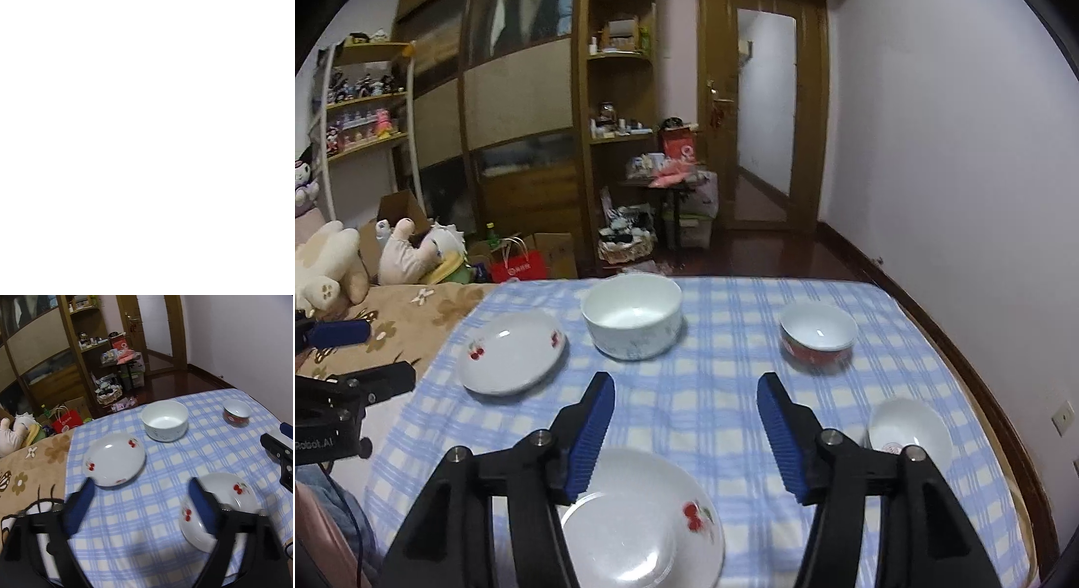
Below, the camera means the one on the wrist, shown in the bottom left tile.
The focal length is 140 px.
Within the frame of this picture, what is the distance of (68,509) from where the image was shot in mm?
74

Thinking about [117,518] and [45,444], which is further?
[45,444]

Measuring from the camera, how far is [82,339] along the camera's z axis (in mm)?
1033

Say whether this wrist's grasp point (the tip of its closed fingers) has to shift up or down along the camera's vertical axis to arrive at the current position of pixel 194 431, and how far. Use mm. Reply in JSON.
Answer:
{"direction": "up", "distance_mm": 66}

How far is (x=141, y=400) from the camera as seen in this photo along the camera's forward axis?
1.468 m

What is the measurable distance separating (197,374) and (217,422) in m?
1.846

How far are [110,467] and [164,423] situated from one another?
0.778 ft

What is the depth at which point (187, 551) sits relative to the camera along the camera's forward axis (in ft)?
0.703

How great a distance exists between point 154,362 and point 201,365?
29.68 inches

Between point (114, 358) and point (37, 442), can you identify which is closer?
point (37, 442)

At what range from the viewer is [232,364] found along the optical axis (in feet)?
3.893

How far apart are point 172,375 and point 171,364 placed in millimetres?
245

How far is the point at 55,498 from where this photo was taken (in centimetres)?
33.3

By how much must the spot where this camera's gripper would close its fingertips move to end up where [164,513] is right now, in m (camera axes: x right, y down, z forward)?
(0.046, 0.128, 0.152)

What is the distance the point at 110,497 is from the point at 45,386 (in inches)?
58.73

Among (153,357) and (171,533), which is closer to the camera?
(171,533)

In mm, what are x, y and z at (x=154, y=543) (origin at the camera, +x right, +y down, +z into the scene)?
(19, 217, 237)

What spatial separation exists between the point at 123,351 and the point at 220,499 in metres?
1.286

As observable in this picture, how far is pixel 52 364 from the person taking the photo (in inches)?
41.23

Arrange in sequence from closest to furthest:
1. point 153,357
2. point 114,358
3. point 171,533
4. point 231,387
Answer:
point 171,533 → point 114,358 → point 231,387 → point 153,357

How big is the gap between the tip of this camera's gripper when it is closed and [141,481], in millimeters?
229

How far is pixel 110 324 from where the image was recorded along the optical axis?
127.7 centimetres

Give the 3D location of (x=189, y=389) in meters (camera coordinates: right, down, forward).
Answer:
(0.547, -0.650, 1.611)

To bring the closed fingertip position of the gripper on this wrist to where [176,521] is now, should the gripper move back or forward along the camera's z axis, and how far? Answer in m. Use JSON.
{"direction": "forward", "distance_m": 0.134}

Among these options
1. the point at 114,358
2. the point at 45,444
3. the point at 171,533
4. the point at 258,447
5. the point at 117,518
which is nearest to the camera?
the point at 171,533

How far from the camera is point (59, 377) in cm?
113.9

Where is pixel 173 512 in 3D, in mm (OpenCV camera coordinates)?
(62, 160, 280)
